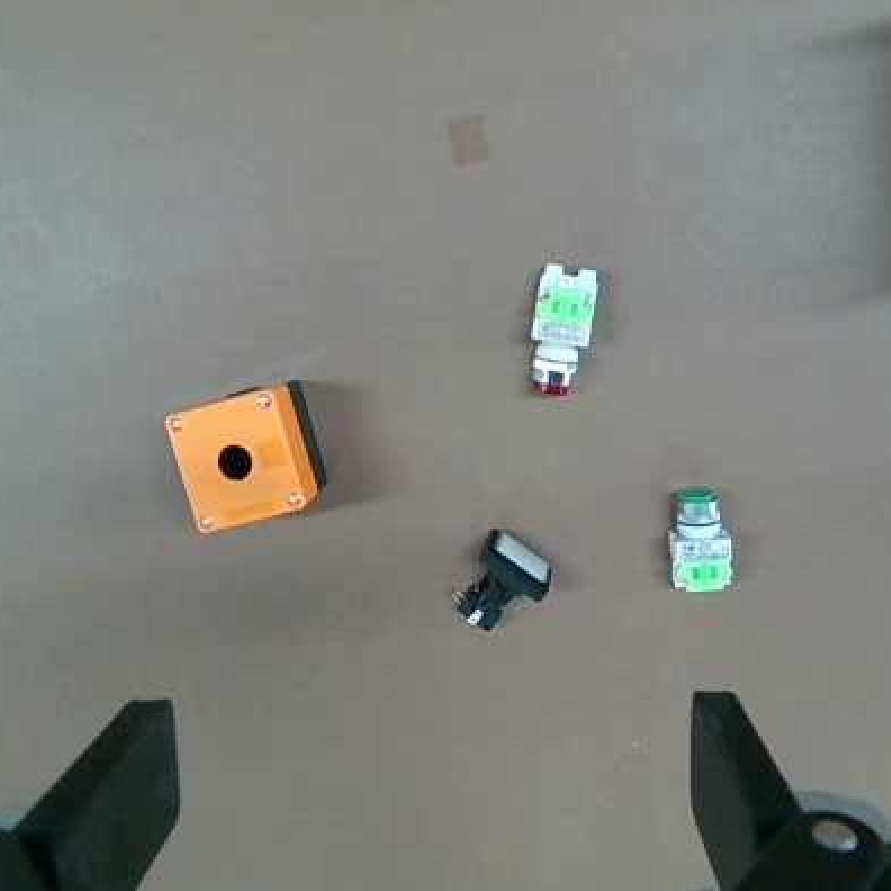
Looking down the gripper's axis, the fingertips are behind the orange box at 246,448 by 14.6 inches.
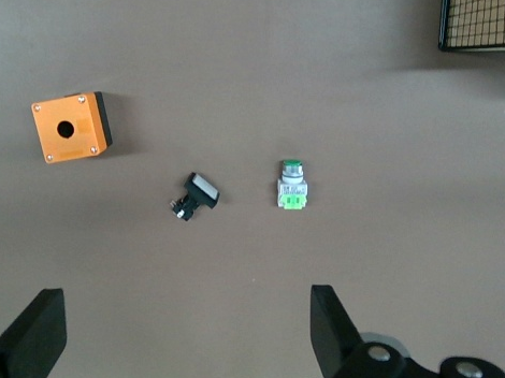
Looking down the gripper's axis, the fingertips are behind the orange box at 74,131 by 13.8 inches.
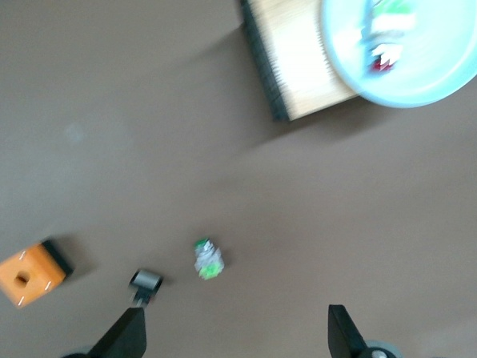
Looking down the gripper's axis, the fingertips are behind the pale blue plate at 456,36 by 7.3 inches.
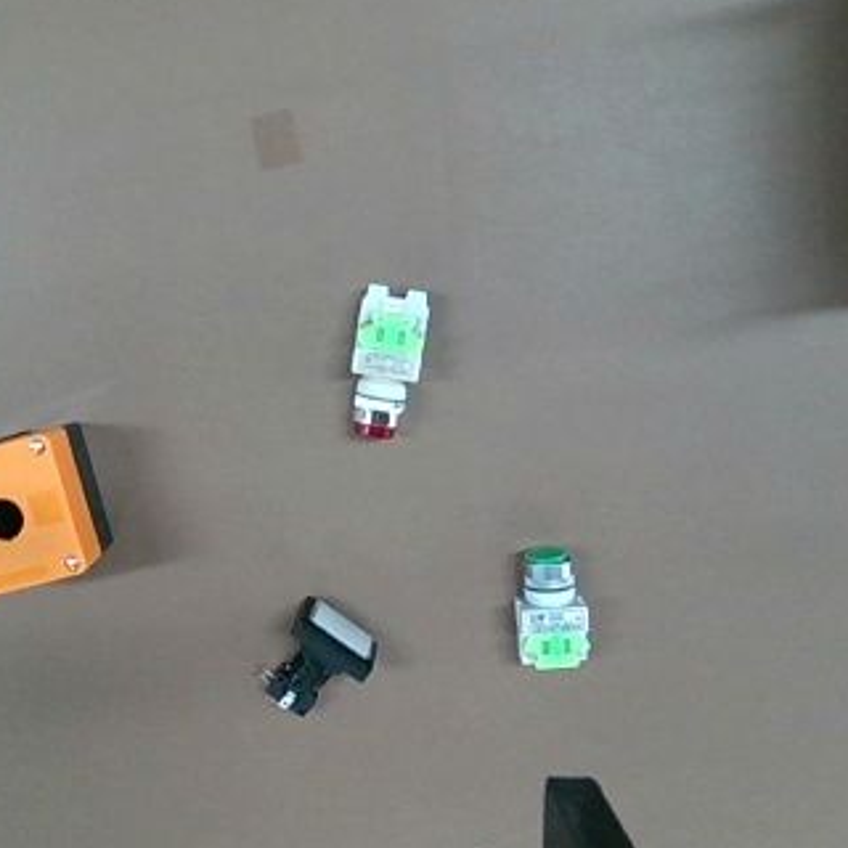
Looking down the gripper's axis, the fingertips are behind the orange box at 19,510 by 14.8 inches.
